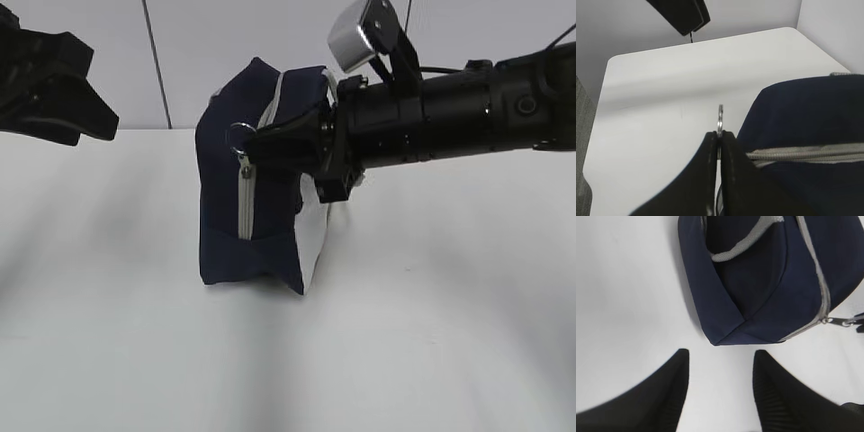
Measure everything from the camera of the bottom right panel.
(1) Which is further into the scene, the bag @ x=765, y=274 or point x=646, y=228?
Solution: Of the pair the bag @ x=765, y=274 and point x=646, y=228, the one farther out is point x=646, y=228.
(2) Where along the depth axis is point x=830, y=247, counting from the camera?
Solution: The estimated depth of point x=830, y=247 from the camera is 22.2 centimetres.
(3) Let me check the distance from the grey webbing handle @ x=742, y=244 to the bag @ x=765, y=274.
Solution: Measured in 3D, the distance from the grey webbing handle @ x=742, y=244 to the bag @ x=765, y=274 is 4.2 centimetres.
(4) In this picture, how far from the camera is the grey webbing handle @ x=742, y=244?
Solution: The camera's distance to the grey webbing handle @ x=742, y=244 comes out to 21.7 centimetres.
